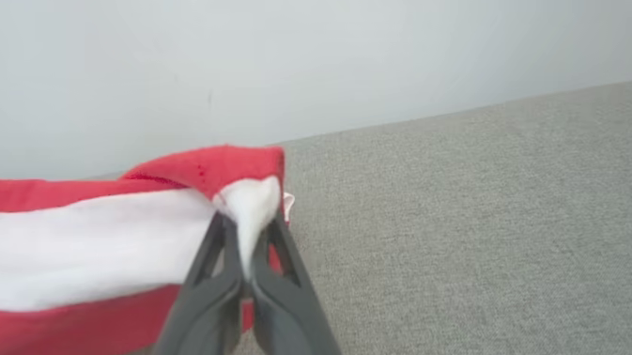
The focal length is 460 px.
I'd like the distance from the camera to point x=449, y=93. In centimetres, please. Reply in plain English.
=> Point x=449, y=93 appears at a camera distance of 54.8 cm.
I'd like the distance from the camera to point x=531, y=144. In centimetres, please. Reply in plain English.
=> Point x=531, y=144 appears at a camera distance of 33.3 cm.
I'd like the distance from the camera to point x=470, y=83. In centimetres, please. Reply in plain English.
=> Point x=470, y=83 appears at a camera distance of 54.3 cm.
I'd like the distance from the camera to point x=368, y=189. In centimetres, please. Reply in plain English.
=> Point x=368, y=189 appears at a camera distance of 31.2 cm.
